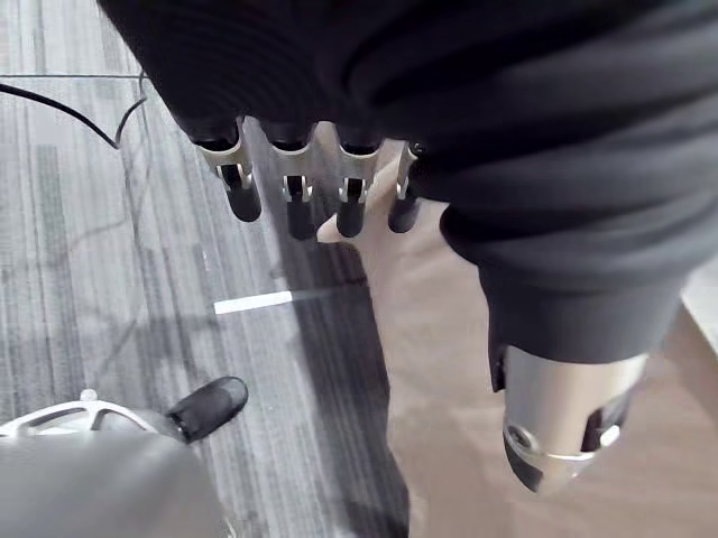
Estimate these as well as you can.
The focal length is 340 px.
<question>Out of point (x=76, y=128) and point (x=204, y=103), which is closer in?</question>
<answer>point (x=204, y=103)</answer>
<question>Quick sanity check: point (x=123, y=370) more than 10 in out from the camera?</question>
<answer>yes</answer>
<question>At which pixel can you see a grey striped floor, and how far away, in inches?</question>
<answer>(x=90, y=280), 20.9 in</answer>
